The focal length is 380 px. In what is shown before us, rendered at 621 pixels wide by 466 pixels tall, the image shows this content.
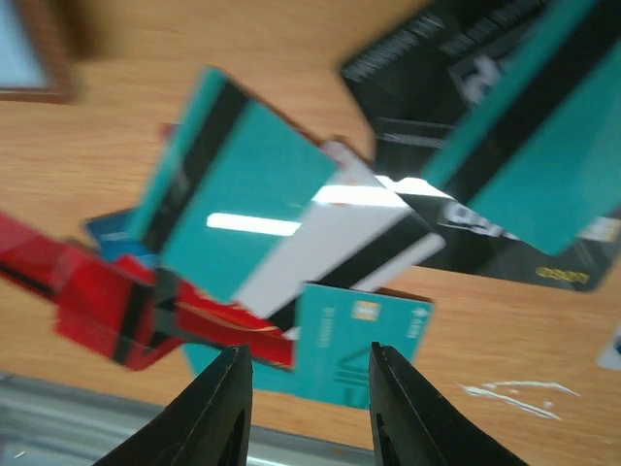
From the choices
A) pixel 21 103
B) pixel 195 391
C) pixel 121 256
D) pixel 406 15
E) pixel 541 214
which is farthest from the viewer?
pixel 121 256

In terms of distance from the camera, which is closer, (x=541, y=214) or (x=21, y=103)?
(x=541, y=214)

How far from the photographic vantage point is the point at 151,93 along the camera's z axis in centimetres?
12.7

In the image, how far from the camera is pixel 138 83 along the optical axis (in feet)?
0.412

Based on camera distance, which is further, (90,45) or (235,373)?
(90,45)

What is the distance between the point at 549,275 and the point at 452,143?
0.061 meters

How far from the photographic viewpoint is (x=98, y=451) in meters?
0.316

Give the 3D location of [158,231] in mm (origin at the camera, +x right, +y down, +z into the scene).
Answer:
(-62, 1, 158)

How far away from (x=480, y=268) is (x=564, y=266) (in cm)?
2.7

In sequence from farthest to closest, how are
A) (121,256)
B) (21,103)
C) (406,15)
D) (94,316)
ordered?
(94,316)
(121,256)
(21,103)
(406,15)

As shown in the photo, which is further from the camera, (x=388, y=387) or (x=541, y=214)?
(x=541, y=214)

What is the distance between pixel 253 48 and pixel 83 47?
0.191 feet

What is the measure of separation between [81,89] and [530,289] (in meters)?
0.175

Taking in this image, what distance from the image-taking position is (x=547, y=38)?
0.310 ft

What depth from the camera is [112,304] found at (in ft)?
0.642

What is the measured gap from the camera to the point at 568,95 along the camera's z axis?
100mm

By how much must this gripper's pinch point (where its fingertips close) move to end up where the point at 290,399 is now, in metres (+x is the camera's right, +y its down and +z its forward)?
(-0.010, 0.061, 0.118)

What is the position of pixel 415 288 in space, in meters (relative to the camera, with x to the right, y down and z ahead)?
(0.042, 0.023, 0.149)

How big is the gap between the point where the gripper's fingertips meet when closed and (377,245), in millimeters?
58

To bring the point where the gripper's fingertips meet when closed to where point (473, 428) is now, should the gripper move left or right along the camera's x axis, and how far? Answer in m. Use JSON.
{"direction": "right", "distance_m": 0.024}

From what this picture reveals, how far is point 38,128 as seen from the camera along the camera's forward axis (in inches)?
5.71

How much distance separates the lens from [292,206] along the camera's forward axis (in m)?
0.137

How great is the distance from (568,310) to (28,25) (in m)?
0.195

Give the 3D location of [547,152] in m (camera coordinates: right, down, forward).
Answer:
(0.069, -0.022, 0.109)

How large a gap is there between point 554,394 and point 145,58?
0.210 metres

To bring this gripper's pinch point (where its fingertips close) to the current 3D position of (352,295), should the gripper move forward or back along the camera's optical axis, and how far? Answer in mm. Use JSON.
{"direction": "forward", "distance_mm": 60}

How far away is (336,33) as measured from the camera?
10.5 centimetres
